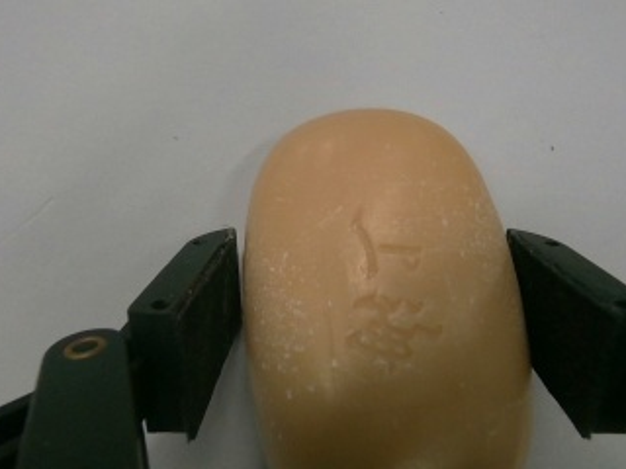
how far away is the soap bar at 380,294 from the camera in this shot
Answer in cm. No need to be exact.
About 7 cm
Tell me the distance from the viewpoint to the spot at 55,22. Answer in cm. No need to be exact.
About 14 cm
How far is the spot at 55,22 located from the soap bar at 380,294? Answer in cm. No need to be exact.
About 14 cm
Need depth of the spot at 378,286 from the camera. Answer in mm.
About 69 mm
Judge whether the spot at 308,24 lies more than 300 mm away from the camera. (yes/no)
No
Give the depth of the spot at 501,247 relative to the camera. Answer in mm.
About 78 mm
